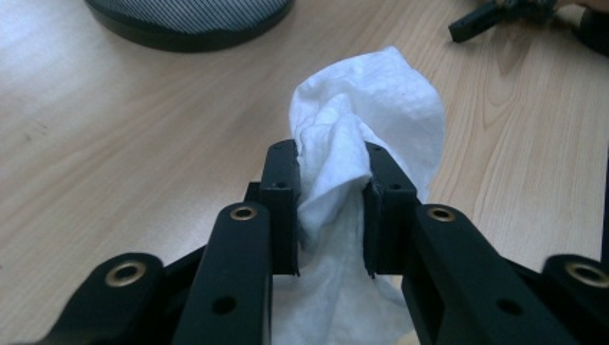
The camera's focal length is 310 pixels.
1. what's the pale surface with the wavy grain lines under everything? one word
Table
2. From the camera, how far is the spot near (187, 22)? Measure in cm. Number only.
22.6
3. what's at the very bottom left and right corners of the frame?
Those are black parts of the gripper, with metal-ringed holes.
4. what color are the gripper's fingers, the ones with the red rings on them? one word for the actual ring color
Brass
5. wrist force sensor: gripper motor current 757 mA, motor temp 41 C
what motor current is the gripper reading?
757 mA
